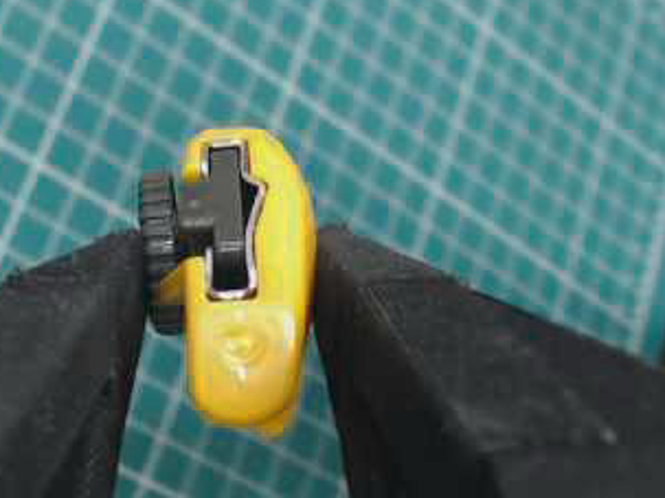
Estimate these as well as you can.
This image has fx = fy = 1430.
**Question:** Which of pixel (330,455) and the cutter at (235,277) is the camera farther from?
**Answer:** pixel (330,455)

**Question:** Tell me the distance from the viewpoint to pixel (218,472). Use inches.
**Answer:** 11.9 in

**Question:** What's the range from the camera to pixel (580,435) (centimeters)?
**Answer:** 9.2 cm

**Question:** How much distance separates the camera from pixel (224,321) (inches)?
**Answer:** 5.4 in

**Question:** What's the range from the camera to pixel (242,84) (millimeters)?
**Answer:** 318 mm

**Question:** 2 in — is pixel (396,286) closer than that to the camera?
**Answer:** no

